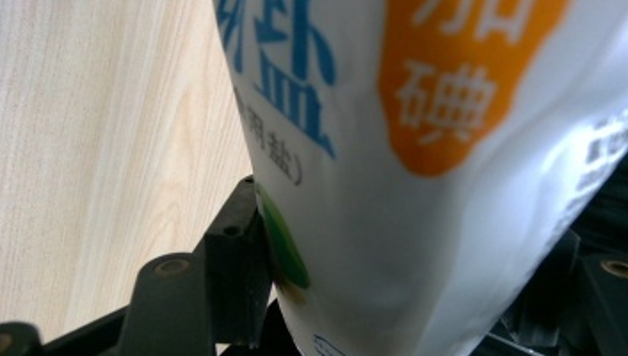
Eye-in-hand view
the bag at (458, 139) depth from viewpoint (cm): 4.5
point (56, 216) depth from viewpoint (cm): 18.1
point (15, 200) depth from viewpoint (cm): 16.2
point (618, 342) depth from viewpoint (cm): 5.3
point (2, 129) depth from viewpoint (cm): 14.7
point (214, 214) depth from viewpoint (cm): 31.6
